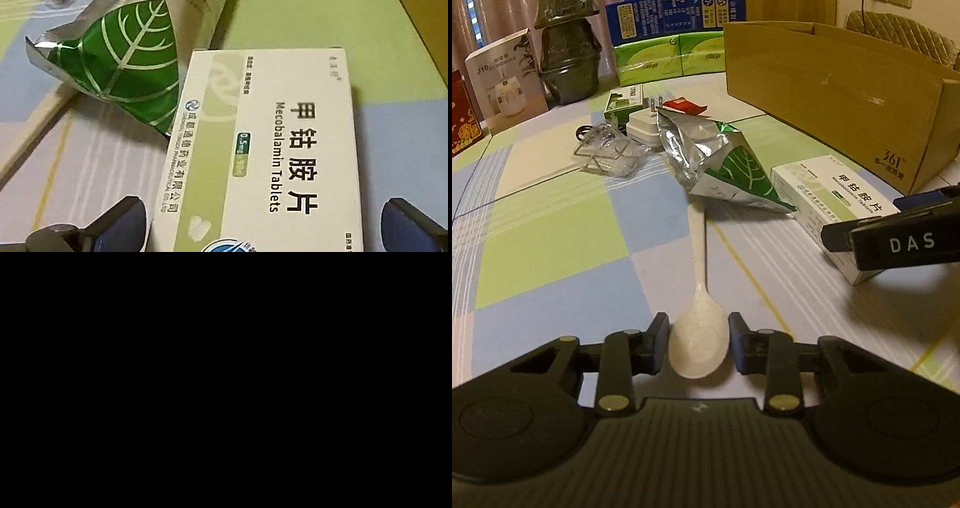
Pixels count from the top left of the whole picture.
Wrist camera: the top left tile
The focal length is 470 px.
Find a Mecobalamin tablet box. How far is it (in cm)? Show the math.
Pixel: (265, 180)
Endpoints: (159, 191), (359, 191)
Size in the image = 359 − 159 = 200 px
Physical size ≈ 6.6 cm
Distance from the camera = focal length × physical size ÷ size in the image = 470 × 6.6 ÷ 200 = 15.5 cm
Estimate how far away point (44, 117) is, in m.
0.220
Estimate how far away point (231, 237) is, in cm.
13.3
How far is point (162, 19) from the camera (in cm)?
21.6
